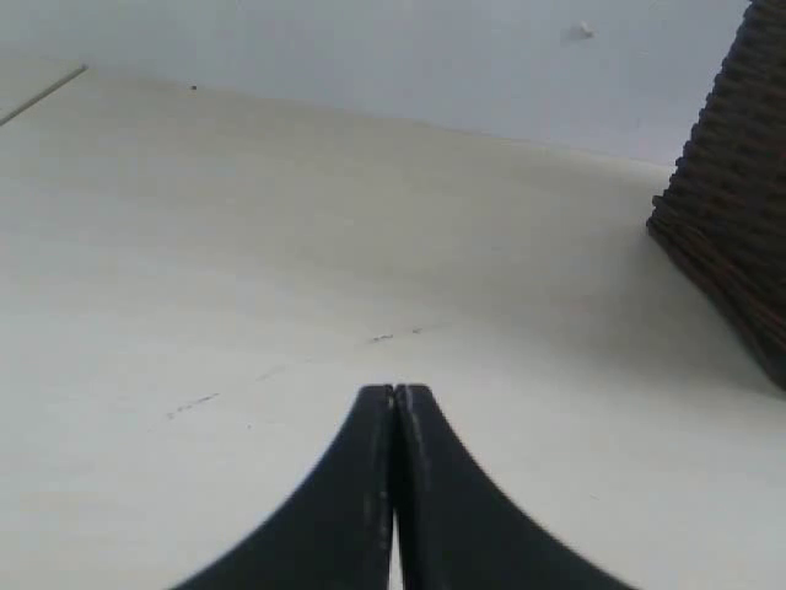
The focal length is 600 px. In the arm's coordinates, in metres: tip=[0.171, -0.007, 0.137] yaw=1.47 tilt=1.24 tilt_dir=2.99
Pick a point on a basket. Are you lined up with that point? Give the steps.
Basket: pixel (737, 235)
Spot straight below the gripper: below the picture
Offset right in the picture: about 0.286 m
Offset up in the picture: about 0.303 m
Picture right, in the arm's axes = (cos(yaw), sin(yaw)) = (cos(1.47), sin(1.47)) = (0.101, 0.995)
Picture up, in the arm's axes = (-sin(yaw), cos(yaw)) = (-0.995, 0.101)
Move = offset right * picture right + offset up * picture up = 0.286 * (0.101, 0.995) + 0.303 * (-0.995, 0.101) = (-0.273, 0.315) m
Goal = tip + move = (0.171, -0.007) + (-0.273, 0.315) = (-0.102, 0.308) m
Distance to move = sqrt((-0.273)^2 + 0.315^2) = 0.417 m
Lined up (within 0.02 m)? 0.417 >= 0.02, so no
